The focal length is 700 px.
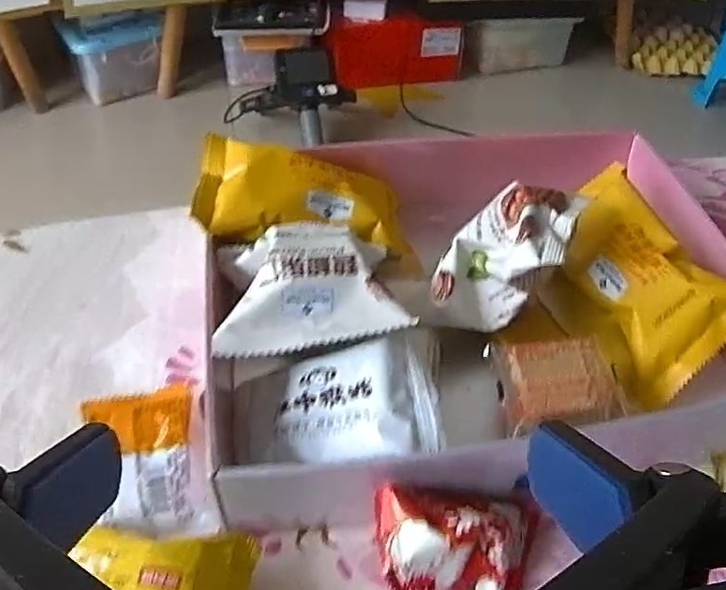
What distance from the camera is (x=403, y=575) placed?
22.8cm

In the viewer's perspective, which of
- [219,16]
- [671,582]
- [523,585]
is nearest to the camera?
[671,582]

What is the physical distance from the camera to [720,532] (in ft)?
0.278

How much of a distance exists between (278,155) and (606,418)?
0.197m

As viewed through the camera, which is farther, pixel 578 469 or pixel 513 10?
pixel 513 10

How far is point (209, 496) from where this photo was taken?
0.266 metres

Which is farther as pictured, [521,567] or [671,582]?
[521,567]

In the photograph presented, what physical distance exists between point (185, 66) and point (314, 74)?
0.333m

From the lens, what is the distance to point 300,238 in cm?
29.6

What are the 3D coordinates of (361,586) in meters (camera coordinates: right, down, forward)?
(0.000, 0.110, 0.248)

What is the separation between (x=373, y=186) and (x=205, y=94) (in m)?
0.891

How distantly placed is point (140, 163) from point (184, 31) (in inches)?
9.90

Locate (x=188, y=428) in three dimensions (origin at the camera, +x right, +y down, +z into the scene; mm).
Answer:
(-72, 56, 282)

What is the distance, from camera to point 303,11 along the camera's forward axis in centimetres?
107.7

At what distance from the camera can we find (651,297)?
299mm

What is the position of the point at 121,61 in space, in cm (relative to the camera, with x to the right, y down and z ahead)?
(-40.4, -39.1, 108.1)

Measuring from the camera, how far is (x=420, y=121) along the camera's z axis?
43.95 inches

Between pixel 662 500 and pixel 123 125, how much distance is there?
111.5 cm

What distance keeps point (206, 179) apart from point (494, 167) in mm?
167

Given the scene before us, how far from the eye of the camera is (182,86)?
3.827 ft

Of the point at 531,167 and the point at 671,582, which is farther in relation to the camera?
the point at 531,167

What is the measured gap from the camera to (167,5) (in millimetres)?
1002

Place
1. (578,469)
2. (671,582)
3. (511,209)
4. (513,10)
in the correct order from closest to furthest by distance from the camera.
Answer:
(671,582)
(578,469)
(511,209)
(513,10)
